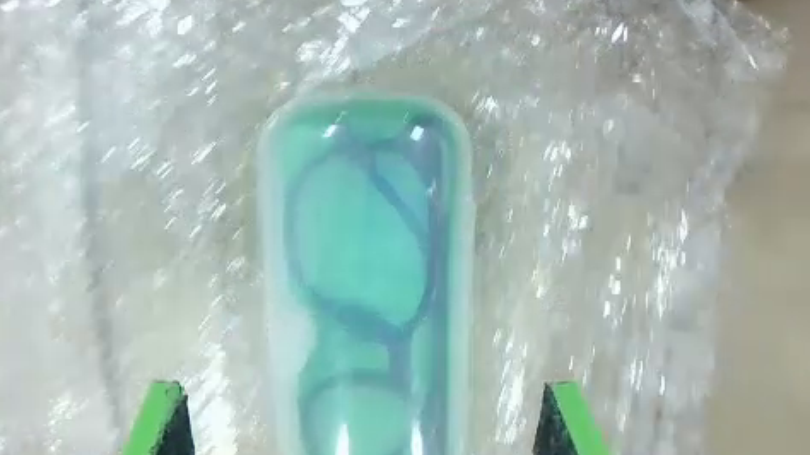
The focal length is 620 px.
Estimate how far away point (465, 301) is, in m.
0.193
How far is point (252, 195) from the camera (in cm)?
19.7
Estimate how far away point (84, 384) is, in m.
0.215
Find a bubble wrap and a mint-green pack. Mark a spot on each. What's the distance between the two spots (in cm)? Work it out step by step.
Bubble wrap: at (36, 163), depth ≈ 19.5 cm
Mint-green pack: at (368, 336), depth ≈ 19.1 cm
Difference in the image plane ≈ 13.1 cm
Depth difference = 19.5 - 19.1 = 0.4 cm
Total distance = sqrt(difference in the image plane^2 + depth difference^2) = sqrt(13.1^2 + 0.4^2) = 13.1 cm
